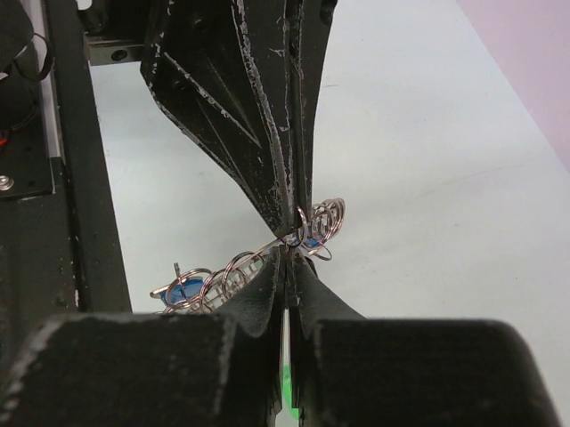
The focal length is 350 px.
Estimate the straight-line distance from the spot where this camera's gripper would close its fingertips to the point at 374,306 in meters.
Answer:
0.275

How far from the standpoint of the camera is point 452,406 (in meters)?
0.029

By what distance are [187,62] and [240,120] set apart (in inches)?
1.19

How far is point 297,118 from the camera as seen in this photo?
0.129m

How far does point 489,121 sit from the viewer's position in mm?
579

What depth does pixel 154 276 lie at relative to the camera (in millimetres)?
342

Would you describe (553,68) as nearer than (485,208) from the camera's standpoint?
No

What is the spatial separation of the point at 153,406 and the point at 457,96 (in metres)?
0.665

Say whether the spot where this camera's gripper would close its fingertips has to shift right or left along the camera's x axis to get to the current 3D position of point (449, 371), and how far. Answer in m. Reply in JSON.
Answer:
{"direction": "right", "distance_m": 0.016}

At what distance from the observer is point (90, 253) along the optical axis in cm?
33.8

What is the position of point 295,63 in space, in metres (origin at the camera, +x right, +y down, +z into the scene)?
(0.002, -0.054, 0.123)

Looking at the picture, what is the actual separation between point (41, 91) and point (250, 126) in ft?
1.222

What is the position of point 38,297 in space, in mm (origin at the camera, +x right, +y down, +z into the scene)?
(-222, 73, 306)

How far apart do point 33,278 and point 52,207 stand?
71mm

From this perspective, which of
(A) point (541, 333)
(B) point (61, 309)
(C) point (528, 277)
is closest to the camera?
(B) point (61, 309)

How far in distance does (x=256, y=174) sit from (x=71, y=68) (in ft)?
1.313

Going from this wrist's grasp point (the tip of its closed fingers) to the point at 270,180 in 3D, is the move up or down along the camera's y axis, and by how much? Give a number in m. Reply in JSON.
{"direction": "up", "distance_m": 0.031}

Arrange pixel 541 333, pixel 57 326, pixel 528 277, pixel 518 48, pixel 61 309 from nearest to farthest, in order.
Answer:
1. pixel 57 326
2. pixel 61 309
3. pixel 541 333
4. pixel 528 277
5. pixel 518 48

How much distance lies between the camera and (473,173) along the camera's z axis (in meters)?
0.520

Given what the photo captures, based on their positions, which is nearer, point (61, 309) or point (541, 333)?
point (61, 309)

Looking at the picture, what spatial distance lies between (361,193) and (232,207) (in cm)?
16.7

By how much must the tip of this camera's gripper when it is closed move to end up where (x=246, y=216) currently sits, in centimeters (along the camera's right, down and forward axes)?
(-4.7, -1.6, 24.4)

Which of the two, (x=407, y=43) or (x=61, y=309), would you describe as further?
(x=407, y=43)

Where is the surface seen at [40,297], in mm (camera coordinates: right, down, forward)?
(-221, 73, 306)

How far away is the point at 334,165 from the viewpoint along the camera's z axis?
457 millimetres

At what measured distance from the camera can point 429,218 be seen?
18.25 inches

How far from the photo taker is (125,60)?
139mm
